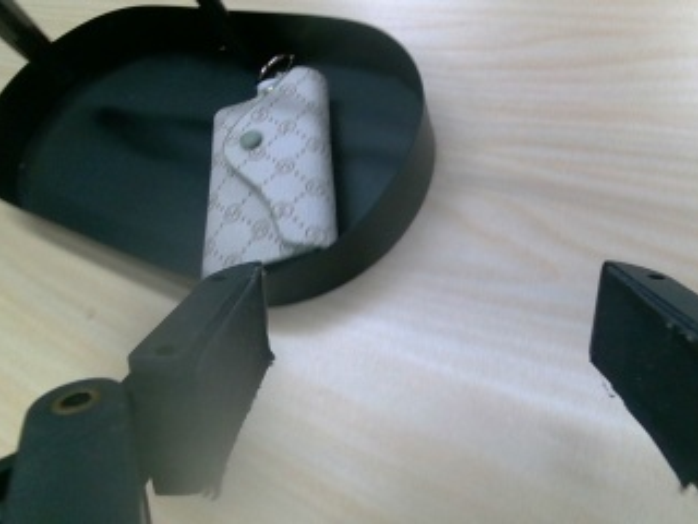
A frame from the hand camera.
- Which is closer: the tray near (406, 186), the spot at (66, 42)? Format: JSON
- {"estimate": "tray near (406, 186)"}
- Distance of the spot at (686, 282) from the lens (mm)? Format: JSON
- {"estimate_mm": 160}
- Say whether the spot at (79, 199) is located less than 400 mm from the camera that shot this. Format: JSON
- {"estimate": true}
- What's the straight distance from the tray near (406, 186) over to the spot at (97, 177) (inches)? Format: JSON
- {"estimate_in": 8.1}
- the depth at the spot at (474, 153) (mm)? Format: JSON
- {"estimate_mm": 215}
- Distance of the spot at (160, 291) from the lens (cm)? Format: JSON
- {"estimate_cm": 23.9}
